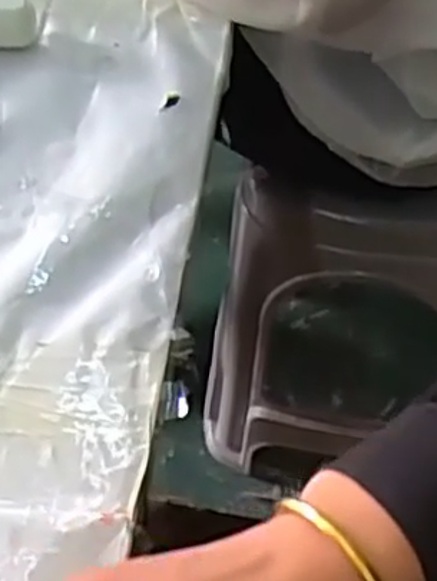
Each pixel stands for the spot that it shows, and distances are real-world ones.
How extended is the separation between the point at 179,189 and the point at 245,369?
582 millimetres

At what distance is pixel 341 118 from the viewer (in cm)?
71.5

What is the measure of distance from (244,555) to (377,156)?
0.49 m

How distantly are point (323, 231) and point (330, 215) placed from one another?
0.02 metres

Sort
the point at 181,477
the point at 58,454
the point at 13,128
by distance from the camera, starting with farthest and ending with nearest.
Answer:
the point at 181,477 → the point at 13,128 → the point at 58,454

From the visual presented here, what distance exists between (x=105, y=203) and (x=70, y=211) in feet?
0.06

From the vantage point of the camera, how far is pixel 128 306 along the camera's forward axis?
0.44 meters

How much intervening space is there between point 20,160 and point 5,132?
0.97 inches

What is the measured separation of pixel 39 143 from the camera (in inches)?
20.17

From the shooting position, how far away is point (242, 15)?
56.9cm

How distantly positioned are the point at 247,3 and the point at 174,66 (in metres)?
0.07

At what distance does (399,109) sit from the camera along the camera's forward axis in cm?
71.2

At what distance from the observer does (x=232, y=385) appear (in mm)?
1070

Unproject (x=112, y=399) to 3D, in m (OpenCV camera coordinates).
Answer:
(-0.047, 0.049, 0.409)

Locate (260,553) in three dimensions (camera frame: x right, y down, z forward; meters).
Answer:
(0.013, 0.081, 0.281)

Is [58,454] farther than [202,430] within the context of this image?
No

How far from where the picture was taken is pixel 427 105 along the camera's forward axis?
702 millimetres

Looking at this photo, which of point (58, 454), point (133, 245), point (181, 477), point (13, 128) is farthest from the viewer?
point (181, 477)

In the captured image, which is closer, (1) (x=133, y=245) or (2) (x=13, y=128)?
(1) (x=133, y=245)

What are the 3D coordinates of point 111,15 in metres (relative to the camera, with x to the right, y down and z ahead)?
(-0.068, -0.175, 0.580)

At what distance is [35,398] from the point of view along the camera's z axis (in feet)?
1.35

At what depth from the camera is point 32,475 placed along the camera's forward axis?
38.5 cm
